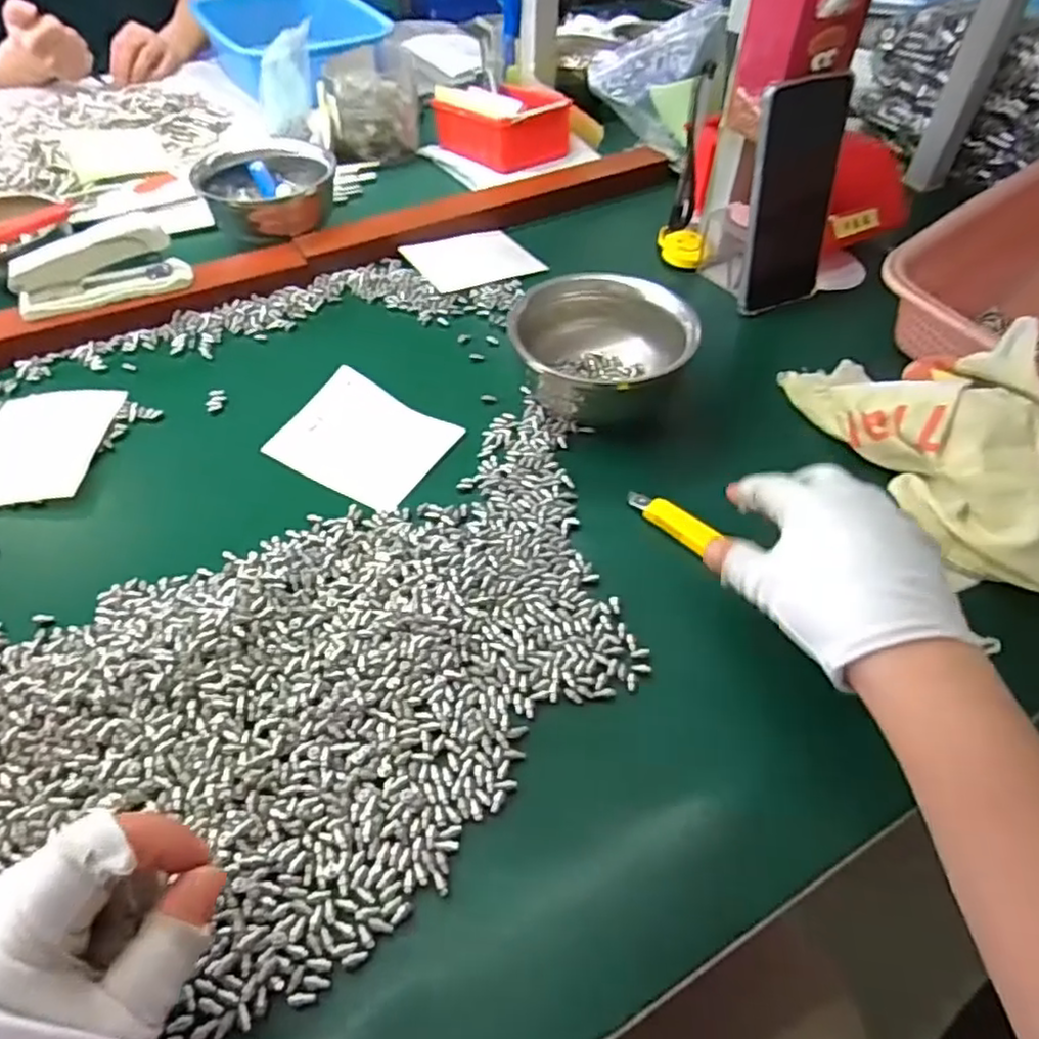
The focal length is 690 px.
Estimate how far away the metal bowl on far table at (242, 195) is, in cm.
64.5
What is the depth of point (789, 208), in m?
0.53
